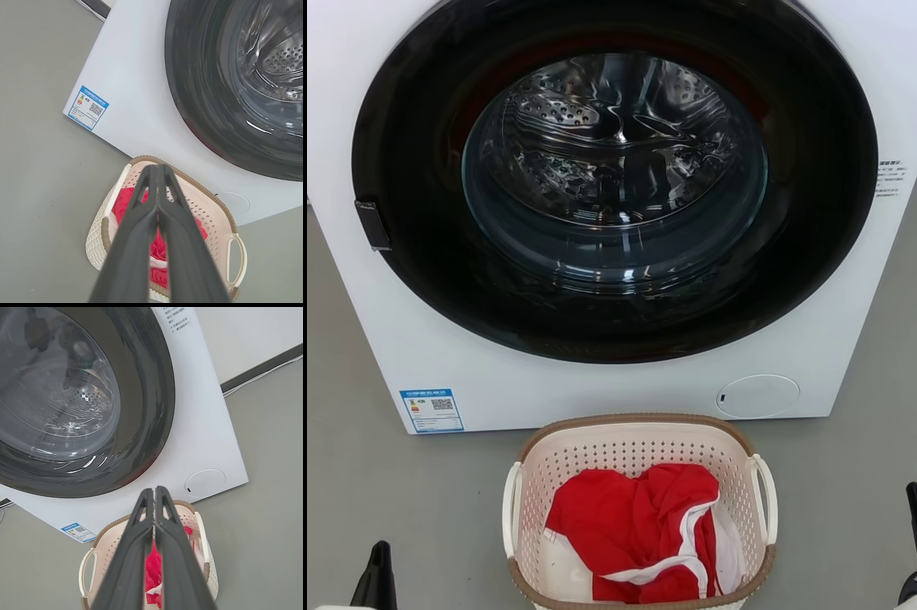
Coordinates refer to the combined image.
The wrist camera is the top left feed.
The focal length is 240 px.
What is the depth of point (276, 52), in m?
0.411
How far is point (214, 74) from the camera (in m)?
0.426
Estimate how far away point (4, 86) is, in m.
0.576
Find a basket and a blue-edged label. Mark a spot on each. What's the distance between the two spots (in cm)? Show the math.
Basket: at (212, 216), depth ≈ 57.8 cm
Blue-edged label: at (88, 108), depth ≈ 58.6 cm
Difference across the image ≈ 40.0 cm
Depth difference = 58.6 - 57.8 = 0.8 cm
Distance = √(difference across the image² + depth difference²) = √(40.0² + 0.8²) = 40.0 cm
